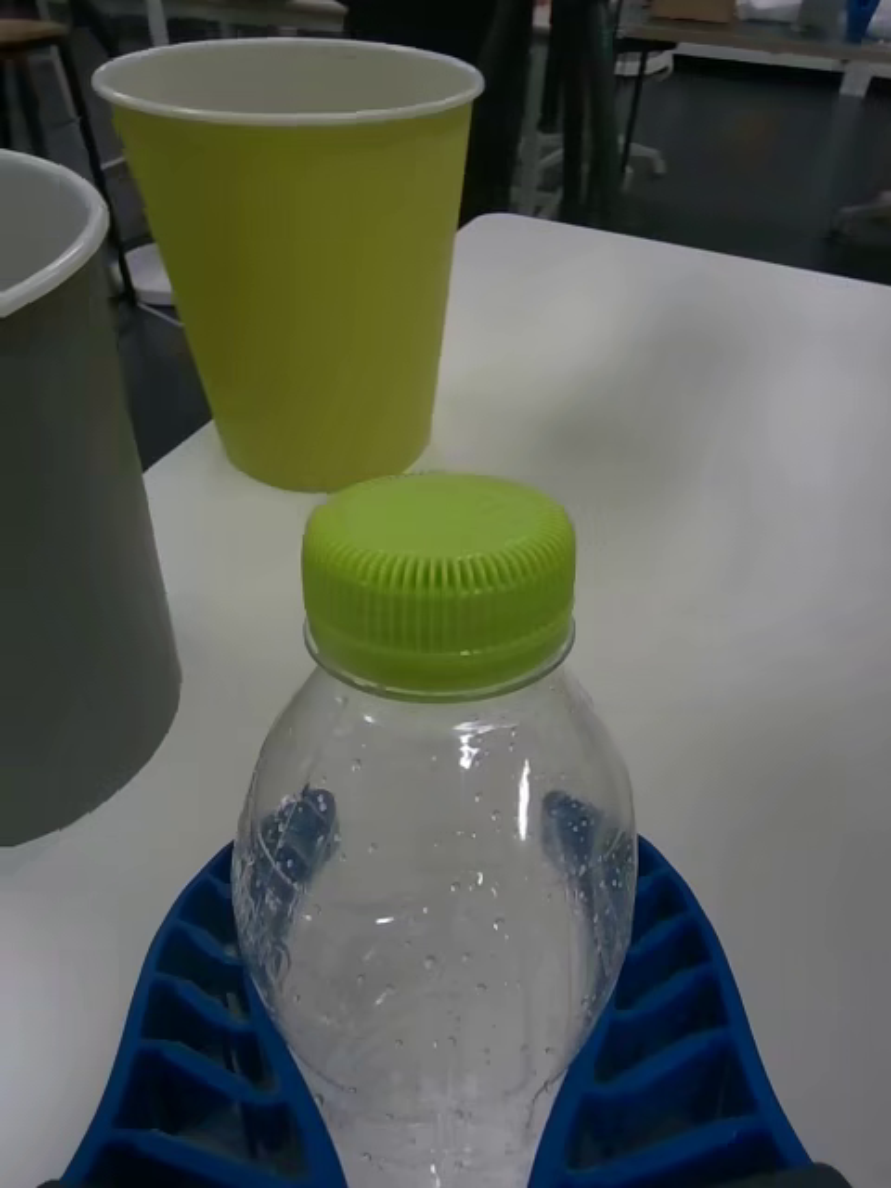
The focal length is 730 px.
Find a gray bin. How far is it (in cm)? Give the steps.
Position in the image: (88, 658)
Endpoints: (90, 186), (90, 810)
Span in the image = 810 - 186 = 624 px
True span ≈ 25.4 cm
Depth = focal length × true span / span in the image = 730 × 25.4 / 624 = 29.7 cm
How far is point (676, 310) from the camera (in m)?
0.730
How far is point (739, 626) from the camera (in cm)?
42.8
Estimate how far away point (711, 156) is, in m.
3.833
